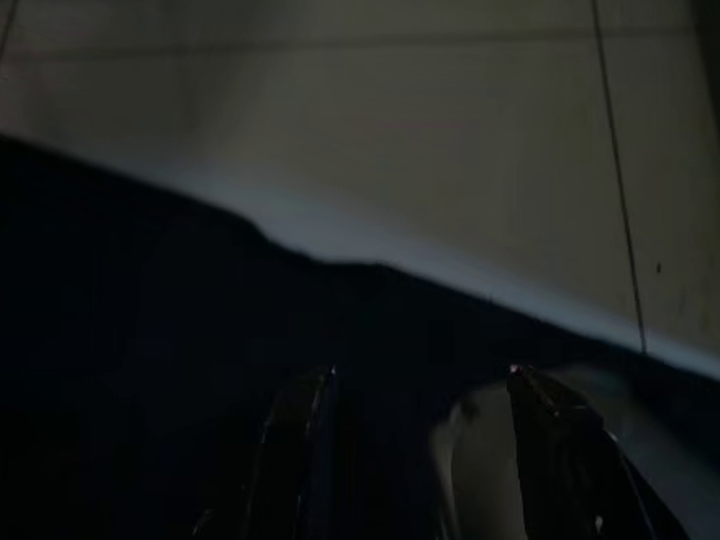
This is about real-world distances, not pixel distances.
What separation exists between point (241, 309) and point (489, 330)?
0.20m

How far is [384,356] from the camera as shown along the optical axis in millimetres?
505

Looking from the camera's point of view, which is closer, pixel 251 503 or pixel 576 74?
pixel 251 503

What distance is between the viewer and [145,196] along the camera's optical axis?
1.953 ft

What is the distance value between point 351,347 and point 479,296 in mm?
110

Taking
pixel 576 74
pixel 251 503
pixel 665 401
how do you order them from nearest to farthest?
pixel 251 503 → pixel 665 401 → pixel 576 74

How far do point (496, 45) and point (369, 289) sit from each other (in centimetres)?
27.7

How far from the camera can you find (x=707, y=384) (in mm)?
478

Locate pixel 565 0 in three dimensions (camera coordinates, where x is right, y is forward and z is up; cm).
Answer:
(19.9, 64.9, 26.0)

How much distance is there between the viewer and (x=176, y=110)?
640mm

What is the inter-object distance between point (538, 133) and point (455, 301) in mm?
179

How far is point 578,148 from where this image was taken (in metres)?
0.58

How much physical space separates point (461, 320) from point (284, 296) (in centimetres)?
14.3

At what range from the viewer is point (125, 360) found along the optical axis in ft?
1.73

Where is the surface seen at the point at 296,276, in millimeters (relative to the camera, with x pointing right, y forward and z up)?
(-51, 545, -6)

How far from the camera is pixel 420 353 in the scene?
0.51 m

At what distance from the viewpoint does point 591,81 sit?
0.61 metres

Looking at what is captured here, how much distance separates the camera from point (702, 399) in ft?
1.55

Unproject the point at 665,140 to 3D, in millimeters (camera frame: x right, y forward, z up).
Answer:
(266, 574, 113)

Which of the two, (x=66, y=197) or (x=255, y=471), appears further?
(x=66, y=197)

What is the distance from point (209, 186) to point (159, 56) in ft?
0.56

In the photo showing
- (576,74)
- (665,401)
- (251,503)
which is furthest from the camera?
(576,74)

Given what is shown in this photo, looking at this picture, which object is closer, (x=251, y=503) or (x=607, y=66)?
(x=251, y=503)
